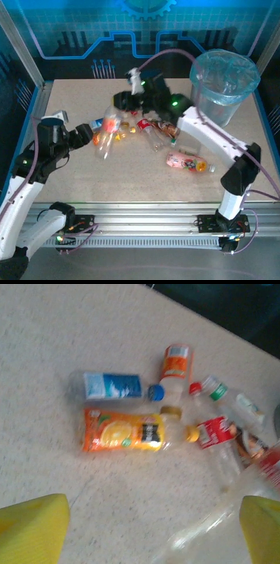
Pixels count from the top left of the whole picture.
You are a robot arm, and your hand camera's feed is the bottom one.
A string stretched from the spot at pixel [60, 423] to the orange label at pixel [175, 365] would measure 22.5cm.
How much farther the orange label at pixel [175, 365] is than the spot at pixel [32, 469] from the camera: 9.7cm.
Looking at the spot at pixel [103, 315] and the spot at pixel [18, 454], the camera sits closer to the spot at pixel [18, 454].
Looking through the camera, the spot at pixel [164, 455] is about 41.1cm away.
